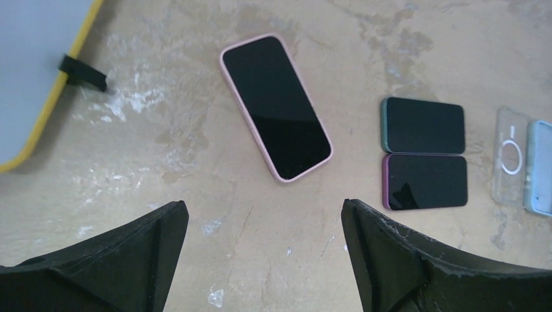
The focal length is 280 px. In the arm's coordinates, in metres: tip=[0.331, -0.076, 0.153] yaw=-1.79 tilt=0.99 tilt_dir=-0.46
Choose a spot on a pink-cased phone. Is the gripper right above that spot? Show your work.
Pink-cased phone: at (278, 178)
Going straight down, the gripper lands at: (223, 199)
Error right in the image: about 0.054 m
Error up in the image: about 0.021 m
Image right, in the arm's axes = (cos(yaw), sin(yaw)) = (cos(-1.79), sin(-1.79)) = (-0.217, -0.976)
Image up, in the arm's axes = (-sin(yaw), cos(yaw)) = (0.976, -0.217)
Move = error right * image right + error up * image up = 0.054 * (-0.217, -0.976) + 0.021 * (0.976, -0.217) = (0.009, -0.057) m
Target = tip + move = (0.331, -0.076) + (0.009, -0.057) = (0.340, -0.133) m
Length of the move = sqrt(0.009^2 + (-0.057)^2) = 0.058 m
Lined up (within 0.02 m)? 0.058 >= 0.02, so no
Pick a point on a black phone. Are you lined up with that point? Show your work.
Black phone: at (424, 178)
Going straight down, the gripper lands at: (223, 199)
Error right in the image: about 0.256 m
Error up in the image: about 0.025 m
Image right, in the arm's axes = (cos(yaw), sin(yaw)) = (cos(-1.79), sin(-1.79)) = (-0.217, -0.976)
Image up, in the arm's axes = (-sin(yaw), cos(yaw)) = (0.976, -0.217)
Move = error right * image right + error up * image up = 0.256 * (-0.217, -0.976) + 0.025 * (0.976, -0.217) = (-0.031, -0.255) m
Target = tip + move = (0.331, -0.076) + (-0.031, -0.255) = (0.300, -0.331) m
Length of the move = sqrt((-0.031)^2 + (-0.255)^2) = 0.257 m
Lined up (within 0.02 m)? 0.257 >= 0.02, so no
